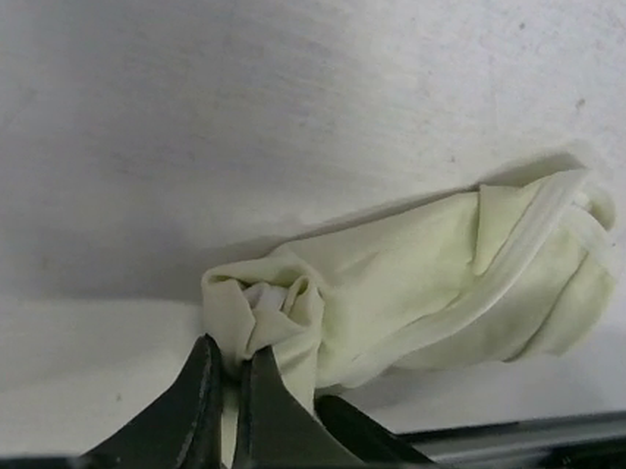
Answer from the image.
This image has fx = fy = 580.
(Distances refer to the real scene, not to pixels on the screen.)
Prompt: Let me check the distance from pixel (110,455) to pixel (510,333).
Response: ~0.17m

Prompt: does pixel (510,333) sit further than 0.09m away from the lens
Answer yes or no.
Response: yes

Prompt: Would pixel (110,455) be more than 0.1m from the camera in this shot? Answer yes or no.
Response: no

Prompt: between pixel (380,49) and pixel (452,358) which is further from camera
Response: pixel (452,358)

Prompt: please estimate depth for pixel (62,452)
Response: ~0.19m

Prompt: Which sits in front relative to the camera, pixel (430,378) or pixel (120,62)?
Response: pixel (120,62)

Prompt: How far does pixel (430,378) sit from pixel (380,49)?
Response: ~0.17m

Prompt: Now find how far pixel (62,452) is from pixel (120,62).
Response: ~0.14m

